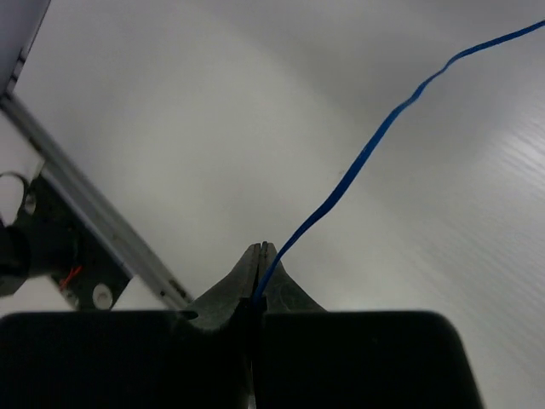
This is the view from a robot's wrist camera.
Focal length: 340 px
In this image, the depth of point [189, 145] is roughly 0.335 m.
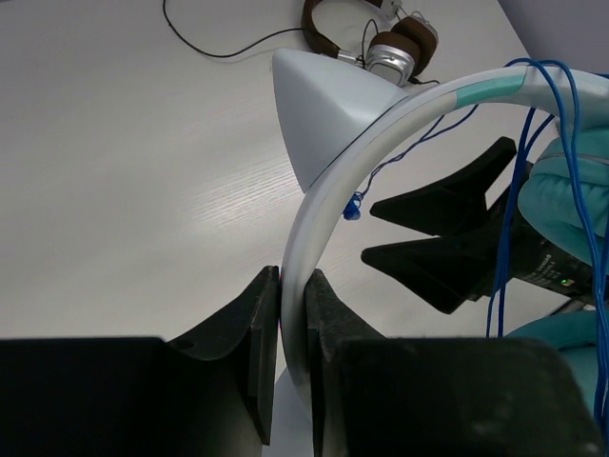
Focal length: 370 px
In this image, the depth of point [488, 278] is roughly 0.266 m.
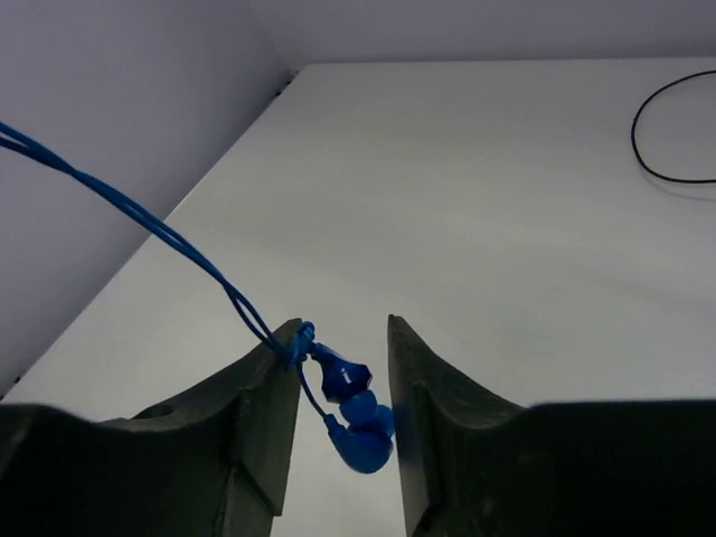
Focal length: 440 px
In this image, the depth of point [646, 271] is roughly 0.308 m.
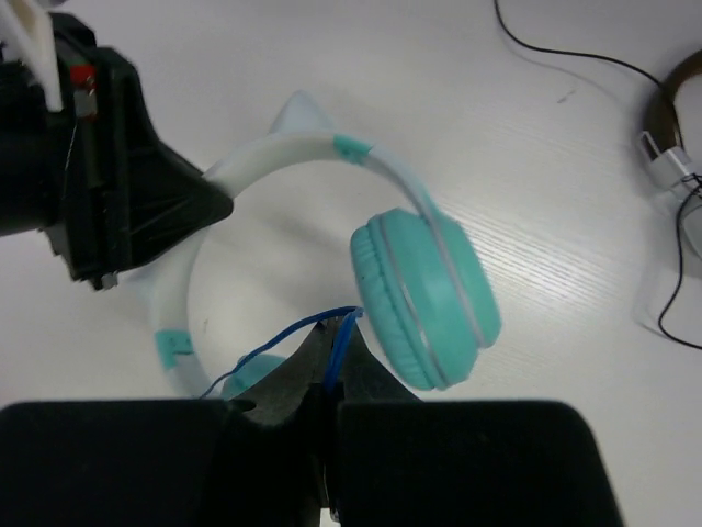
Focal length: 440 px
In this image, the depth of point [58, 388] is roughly 0.394 m.
